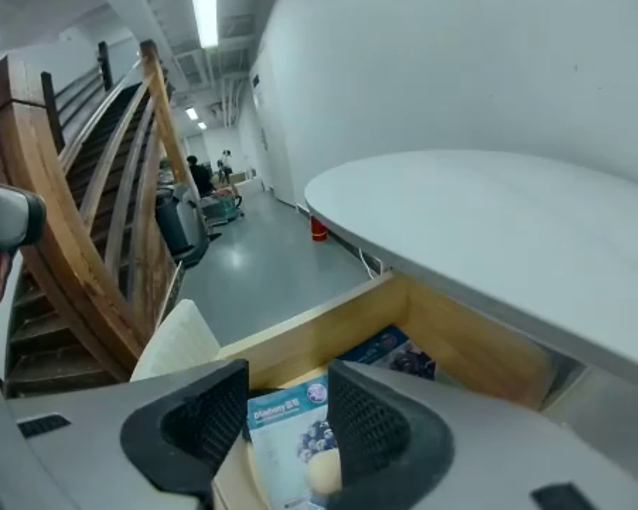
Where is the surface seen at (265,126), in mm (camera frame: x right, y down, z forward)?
(-717, -1847, 2714)

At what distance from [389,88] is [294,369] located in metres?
1.054

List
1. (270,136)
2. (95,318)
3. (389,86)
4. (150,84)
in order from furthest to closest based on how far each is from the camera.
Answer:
1. (270,136)
2. (150,84)
3. (389,86)
4. (95,318)

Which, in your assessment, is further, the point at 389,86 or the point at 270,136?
the point at 270,136

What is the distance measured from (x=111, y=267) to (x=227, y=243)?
1553 millimetres

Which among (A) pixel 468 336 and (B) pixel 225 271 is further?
(B) pixel 225 271

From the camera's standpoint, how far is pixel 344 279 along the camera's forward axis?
4.601ft

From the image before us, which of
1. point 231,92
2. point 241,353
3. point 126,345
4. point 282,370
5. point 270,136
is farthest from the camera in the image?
point 231,92

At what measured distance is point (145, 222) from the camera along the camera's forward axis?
1.138 m

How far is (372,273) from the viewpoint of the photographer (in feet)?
4.541

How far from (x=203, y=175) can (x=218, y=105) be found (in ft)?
5.459

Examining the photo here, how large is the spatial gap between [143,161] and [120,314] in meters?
1.308

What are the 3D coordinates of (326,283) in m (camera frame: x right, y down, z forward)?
(0.048, 0.184, 1.390)

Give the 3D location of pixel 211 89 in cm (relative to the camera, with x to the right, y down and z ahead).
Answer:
(-201.1, -332.9, 327.0)

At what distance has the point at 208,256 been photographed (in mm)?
1946

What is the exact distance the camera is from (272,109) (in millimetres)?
2262

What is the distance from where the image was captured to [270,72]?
1907 mm

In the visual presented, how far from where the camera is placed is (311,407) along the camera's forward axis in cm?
22.3

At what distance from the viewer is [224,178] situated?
4054 mm

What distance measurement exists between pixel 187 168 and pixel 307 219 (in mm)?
1548

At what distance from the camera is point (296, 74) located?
57.26 inches

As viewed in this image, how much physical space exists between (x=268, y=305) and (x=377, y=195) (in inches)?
47.44

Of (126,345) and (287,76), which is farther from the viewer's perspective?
(287,76)
